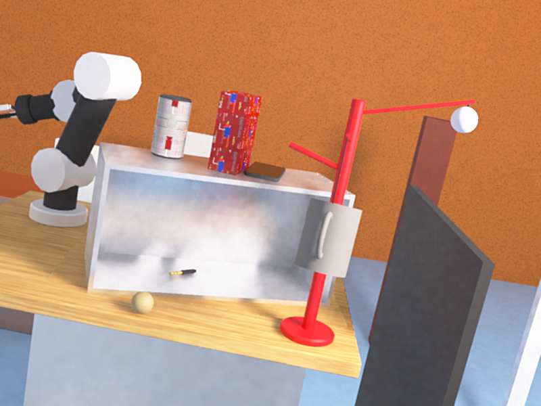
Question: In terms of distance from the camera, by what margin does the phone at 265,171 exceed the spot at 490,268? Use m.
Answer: Approximately 0.25 m.

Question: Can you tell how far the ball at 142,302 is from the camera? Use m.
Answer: Approximately 1.09 m.

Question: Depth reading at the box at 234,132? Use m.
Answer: Approximately 1.21 m.

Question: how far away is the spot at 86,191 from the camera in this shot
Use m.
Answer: Approximately 1.92 m.

